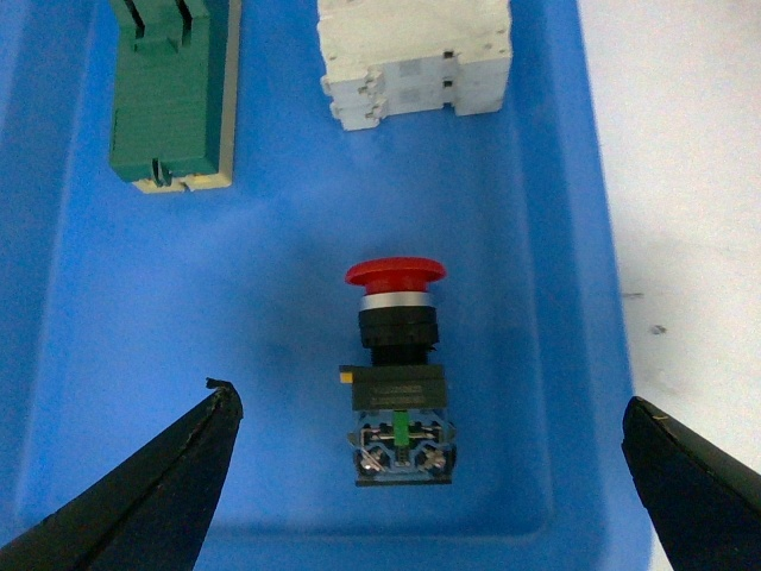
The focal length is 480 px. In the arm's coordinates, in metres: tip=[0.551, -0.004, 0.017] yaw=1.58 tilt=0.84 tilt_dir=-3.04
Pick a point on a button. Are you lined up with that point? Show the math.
Button: at (396, 370)
Spot straight below the gripper: (422, 410)
Error right in the image ≈ -0.008 m
Error up in the image ≈ 0.013 m
Image right, in the arm's axes = (cos(yaw), sin(yaw)) = (cos(1.58), sin(1.58)) = (-0.009, 1.000)
Image up, in the arm's axes = (-sin(yaw), cos(yaw)) = (-1.000, -0.009)
Move = error right × image right + error up × image up = -0.008 × (-0.009, 1.000) + 0.013 × (-1.000, -0.009) = (-0.013, -0.008) m
Target = tip + move = (0.551, -0.004) + (-0.013, -0.008) = (0.538, -0.012) m
Distance to move = √((-0.013)² + (-0.008)²) = 0.015 m
Lined up (within 0.02 m)? 0.015 < 0.02, so yes
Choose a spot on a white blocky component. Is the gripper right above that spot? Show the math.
White blocky component: at (416, 60)
Spot straight below the gripper: (422, 410)
Error right in the image ≈ 0.000 m
Error up in the image ≈ 0.129 m
Image right, in the arm's axes = (cos(yaw), sin(yaw)) = (cos(1.58), sin(1.58)) = (-0.009, 1.000)
Image up, in the arm's axes = (-sin(yaw), cos(yaw)) = (-1.000, -0.009)
Move = error right × image right + error up × image up = 0.000 × (-0.009, 1.000) + 0.129 × (-1.000, -0.009) = (-0.129, -0.001) m
Target = tip + move = (0.551, -0.004) + (-0.129, -0.001) = (0.422, -0.005) m
Distance to move = √((-0.129)² + (-0.001)²) = 0.129 m
Lined up (within 0.02 m)? 0.129 ≥ 0.02, so no
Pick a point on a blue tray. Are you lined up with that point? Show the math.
Blue tray: at (119, 333)
Spot straight below the gripper: (422, 410)
Error right in the image ≈ -0.131 m
Error up in the image ≈ 0.033 m
Image right, in the arm's axes = (cos(yaw), sin(yaw)) = (cos(1.58), sin(1.58)) = (-0.009, 1.000)
Image up, in the arm's axes = (-sin(yaw), cos(yaw)) = (-1.000, -0.009)
Move = error right × image right + error up × image up = -0.131 × (-0.009, 1.000) + 0.033 × (-1.000, -0.009) = (-0.032, -0.131) m
Target = tip + move = (0.551, -0.004) + (-0.032, -0.131) = (0.519, -0.135) m
Distance to move = √((-0.032)² + (-0.131)²) = 0.135 m
Lined up (within 0.02 m)? 0.135 ≥ 0.02, so no
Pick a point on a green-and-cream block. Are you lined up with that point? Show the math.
Green-and-cream block: at (173, 94)
Spot straight below the gripper: (422, 410)
Error right in the image ≈ -0.100 m
Error up in the image ≈ 0.125 m
Image right, in the arm's axes = (cos(yaw), sin(yaw)) = (cos(1.58), sin(1.58)) = (-0.009, 1.000)
Image up, in the arm's axes = (-sin(yaw), cos(yaw)) = (-1.000, -0.009)
Move = error right × image right + error up × image up = -0.100 × (-0.009, 1.000) + 0.125 × (-1.000, -0.009) = (-0.124, -0.101) m
Target = tip + move = (0.551, -0.004) + (-0.124, -0.101) = (0.427, -0.105) m
Distance to move = √((-0.124)² + (-0.101)²) = 0.160 m
Lined up (within 0.02 m)? 0.160 ≥ 0.02, so no
